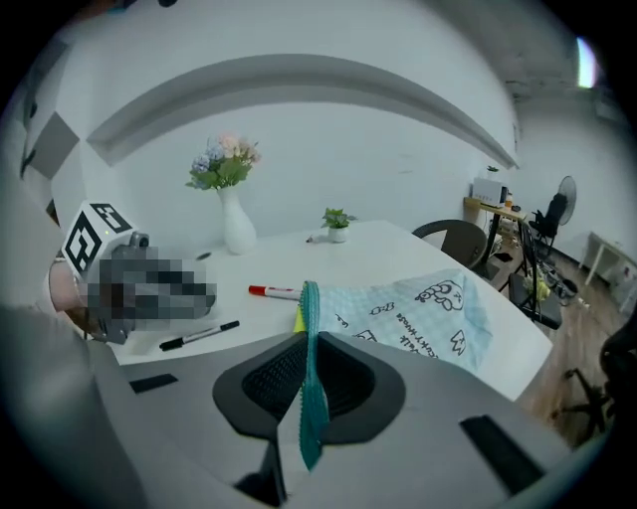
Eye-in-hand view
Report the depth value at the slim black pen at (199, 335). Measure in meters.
0.174m.
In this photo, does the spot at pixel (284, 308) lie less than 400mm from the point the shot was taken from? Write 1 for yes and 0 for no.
1
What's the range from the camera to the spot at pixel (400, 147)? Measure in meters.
0.719m.
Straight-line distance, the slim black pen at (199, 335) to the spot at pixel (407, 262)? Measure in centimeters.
38.7cm.
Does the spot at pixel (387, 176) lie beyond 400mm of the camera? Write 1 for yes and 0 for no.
1
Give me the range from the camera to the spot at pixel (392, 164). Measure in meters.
0.753m.
